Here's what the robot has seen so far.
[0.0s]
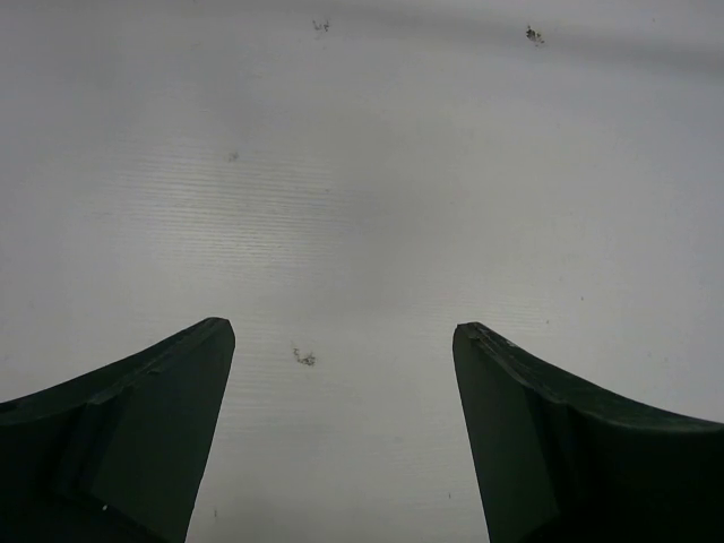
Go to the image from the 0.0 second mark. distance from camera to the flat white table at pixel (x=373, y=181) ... 344mm
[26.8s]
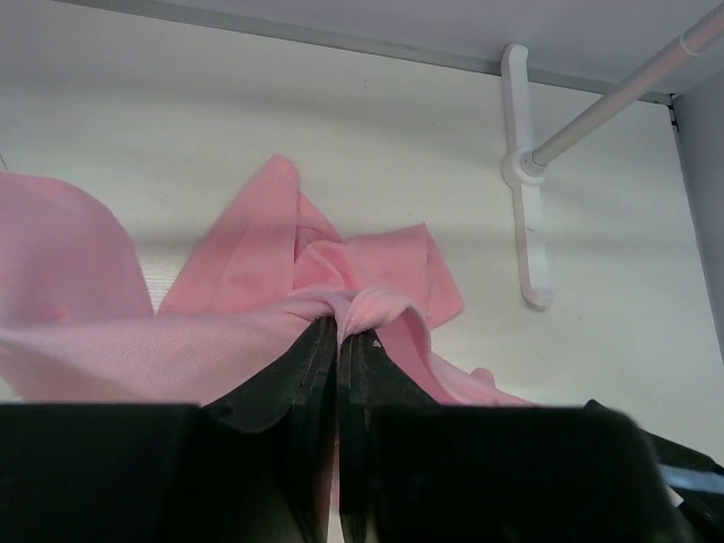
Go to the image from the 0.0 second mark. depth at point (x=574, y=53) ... 397mm
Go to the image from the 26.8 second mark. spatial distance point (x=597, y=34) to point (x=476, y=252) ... 364mm
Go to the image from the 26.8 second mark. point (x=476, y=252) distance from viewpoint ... 555mm
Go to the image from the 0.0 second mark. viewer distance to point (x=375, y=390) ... 321mm
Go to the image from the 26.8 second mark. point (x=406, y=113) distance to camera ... 569mm
